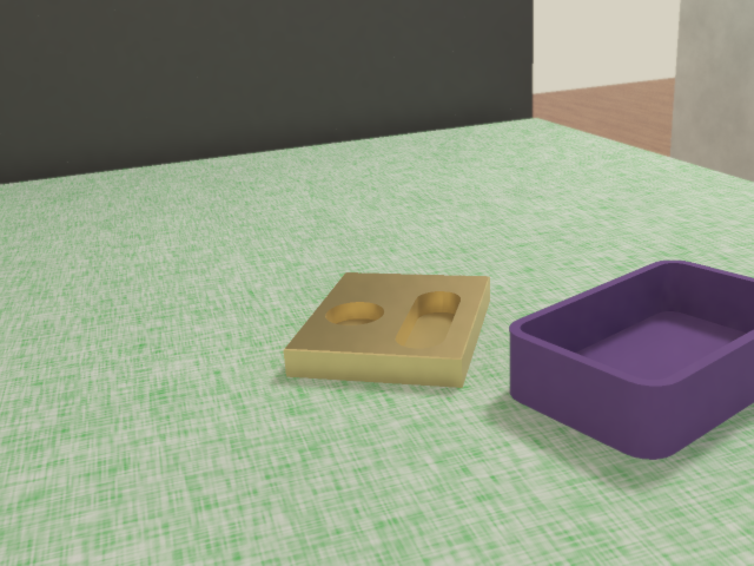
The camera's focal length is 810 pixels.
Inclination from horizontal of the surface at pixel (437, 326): 0 degrees
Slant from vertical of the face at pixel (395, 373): 0 degrees
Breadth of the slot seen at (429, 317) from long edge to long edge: 0.022 m
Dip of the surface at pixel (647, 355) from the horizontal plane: 0 degrees
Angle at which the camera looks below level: 21 degrees
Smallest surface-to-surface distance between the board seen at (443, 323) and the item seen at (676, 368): 0.019 m
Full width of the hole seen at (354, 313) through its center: 0.028 m
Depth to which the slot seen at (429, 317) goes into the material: 0.011 m
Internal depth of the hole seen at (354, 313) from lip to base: 0.009 m
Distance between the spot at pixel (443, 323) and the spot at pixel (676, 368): 0.110 m
